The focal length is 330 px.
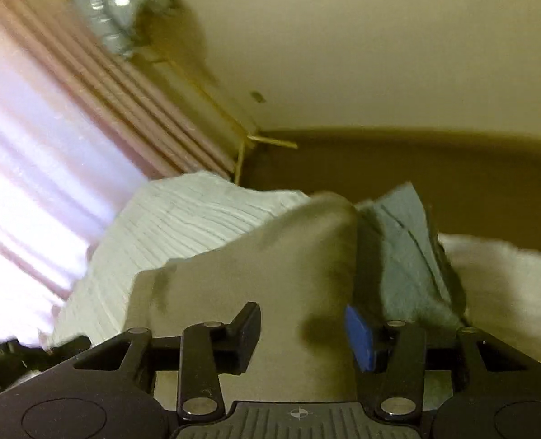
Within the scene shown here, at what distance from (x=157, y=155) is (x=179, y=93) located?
320mm

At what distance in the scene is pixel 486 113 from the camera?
94.5cm

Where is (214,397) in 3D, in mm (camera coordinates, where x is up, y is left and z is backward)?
(-36, 12, -62)

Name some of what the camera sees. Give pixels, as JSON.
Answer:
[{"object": "beige garment", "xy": [282, 277]}]

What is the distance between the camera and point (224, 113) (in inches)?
66.75

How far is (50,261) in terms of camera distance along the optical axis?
1.380 metres

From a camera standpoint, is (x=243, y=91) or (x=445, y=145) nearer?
(x=445, y=145)

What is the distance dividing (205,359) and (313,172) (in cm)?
157.9

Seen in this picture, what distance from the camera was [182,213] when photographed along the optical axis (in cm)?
88.3

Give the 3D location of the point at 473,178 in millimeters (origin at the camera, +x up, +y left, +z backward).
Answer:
(158, -739, -1072)

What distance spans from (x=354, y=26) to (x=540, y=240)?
3.025 ft

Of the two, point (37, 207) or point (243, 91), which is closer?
point (37, 207)

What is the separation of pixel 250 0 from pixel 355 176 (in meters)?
0.860

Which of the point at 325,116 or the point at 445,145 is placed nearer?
the point at 445,145

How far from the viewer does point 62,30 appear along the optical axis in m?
1.148

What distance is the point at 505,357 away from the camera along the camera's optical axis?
66 millimetres

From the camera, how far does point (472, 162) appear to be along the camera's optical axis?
1.105 meters

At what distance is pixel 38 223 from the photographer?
1322mm
